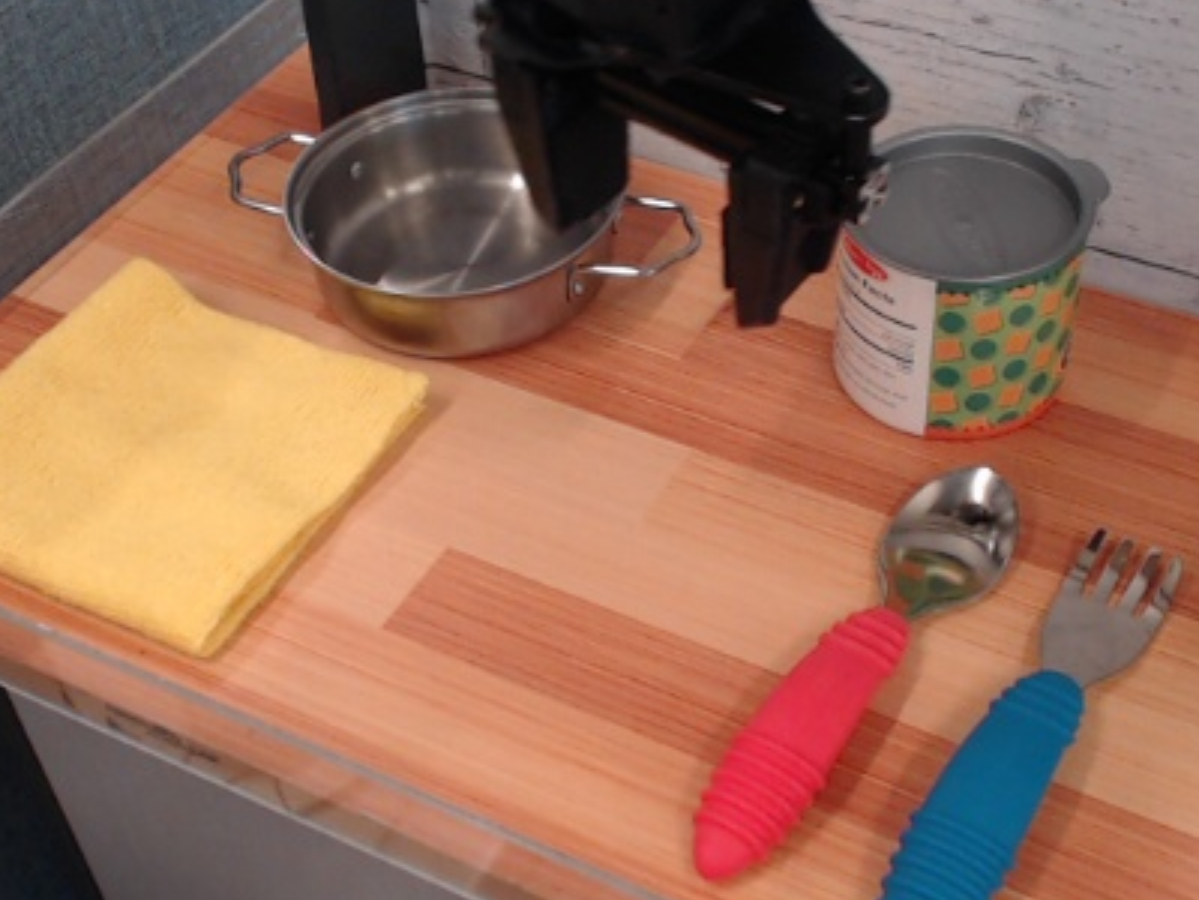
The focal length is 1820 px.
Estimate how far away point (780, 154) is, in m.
0.361
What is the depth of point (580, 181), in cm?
42.0
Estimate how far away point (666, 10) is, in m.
0.349
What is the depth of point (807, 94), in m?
0.350
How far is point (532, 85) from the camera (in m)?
0.387
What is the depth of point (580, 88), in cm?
39.4
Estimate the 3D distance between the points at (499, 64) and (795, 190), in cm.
7.5
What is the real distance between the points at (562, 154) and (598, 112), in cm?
1.4
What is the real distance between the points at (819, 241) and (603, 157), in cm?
5.8
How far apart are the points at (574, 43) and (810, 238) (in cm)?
6.6
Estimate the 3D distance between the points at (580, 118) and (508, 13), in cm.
2.9
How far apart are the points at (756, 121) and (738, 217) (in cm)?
2.0
